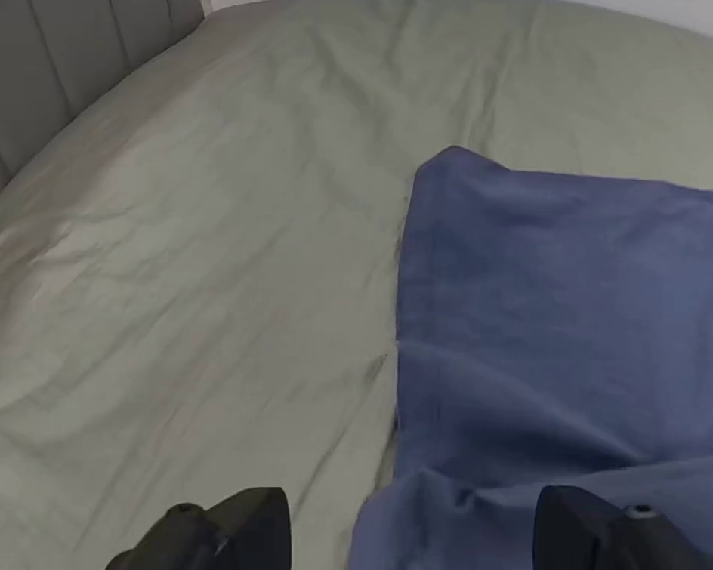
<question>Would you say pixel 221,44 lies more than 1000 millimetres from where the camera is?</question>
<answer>No.</answer>
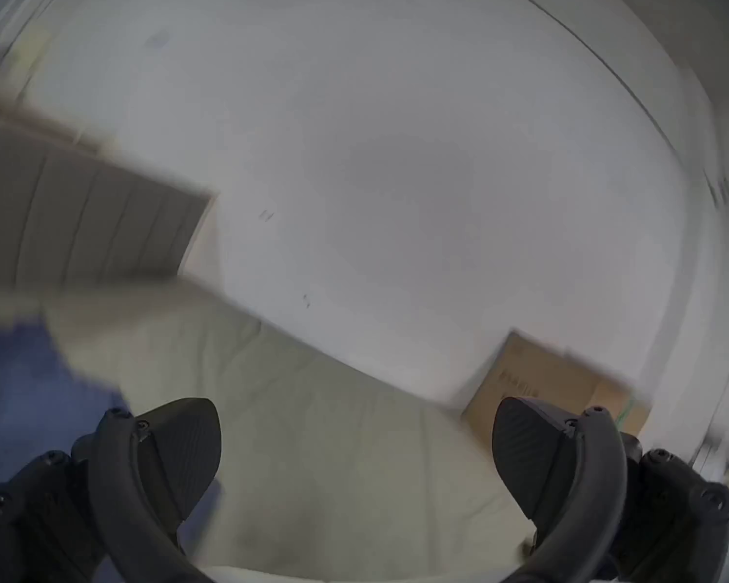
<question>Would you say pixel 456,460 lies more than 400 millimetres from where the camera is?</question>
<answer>Yes.</answer>
